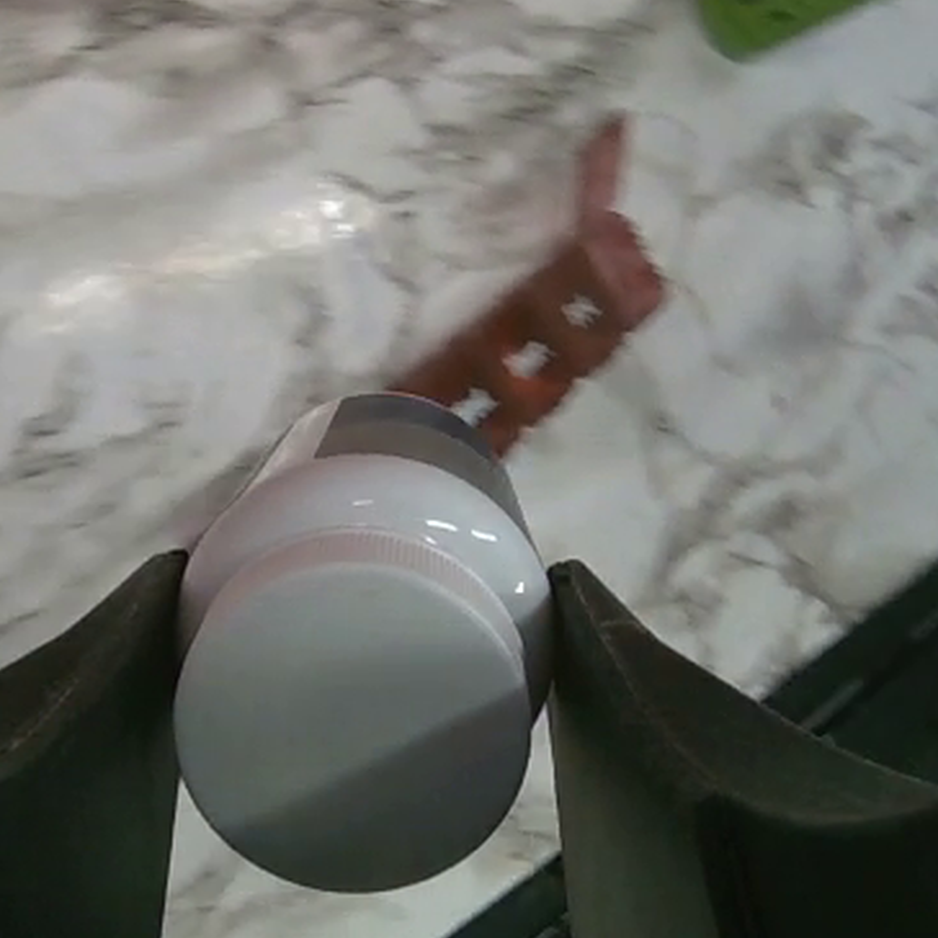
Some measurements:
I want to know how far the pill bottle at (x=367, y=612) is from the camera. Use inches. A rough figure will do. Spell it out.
Four inches
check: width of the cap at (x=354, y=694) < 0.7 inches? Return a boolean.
False
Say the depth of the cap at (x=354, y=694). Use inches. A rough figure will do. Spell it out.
Four inches
